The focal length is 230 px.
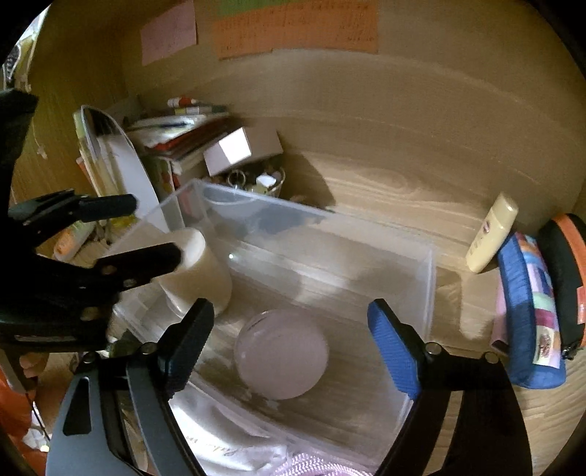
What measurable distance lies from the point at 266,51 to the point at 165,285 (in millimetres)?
268

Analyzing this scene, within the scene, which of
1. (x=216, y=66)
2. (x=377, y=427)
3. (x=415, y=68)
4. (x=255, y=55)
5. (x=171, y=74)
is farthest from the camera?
(x=171, y=74)

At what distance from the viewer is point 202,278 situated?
16.5cm

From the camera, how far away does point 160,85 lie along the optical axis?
0.892 feet

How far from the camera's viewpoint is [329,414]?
0.131 meters

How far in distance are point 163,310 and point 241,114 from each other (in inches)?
10.34

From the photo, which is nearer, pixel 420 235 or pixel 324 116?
pixel 324 116

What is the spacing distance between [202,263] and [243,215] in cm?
8.2

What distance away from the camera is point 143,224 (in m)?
0.186

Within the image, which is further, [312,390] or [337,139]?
[337,139]

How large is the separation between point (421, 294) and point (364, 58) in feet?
0.739

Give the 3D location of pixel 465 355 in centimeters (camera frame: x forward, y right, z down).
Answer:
(14.6, 16.5, 11.0)

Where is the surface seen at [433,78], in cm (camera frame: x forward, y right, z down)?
(14.9, 14.0, -15.9)

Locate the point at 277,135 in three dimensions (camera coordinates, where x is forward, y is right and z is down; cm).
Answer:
(27.1, -2.0, -13.3)

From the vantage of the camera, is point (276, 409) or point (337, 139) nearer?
point (276, 409)

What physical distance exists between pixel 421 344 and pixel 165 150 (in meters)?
0.273

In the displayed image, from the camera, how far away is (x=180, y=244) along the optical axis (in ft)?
0.563

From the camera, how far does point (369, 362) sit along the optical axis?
6.30 inches

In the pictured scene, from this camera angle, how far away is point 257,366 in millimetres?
124

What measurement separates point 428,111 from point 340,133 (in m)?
0.107

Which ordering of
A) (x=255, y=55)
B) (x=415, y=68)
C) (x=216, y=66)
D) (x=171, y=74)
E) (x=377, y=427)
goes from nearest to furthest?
(x=377, y=427) < (x=415, y=68) < (x=255, y=55) < (x=216, y=66) < (x=171, y=74)

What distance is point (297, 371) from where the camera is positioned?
124mm

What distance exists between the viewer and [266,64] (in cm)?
21.0
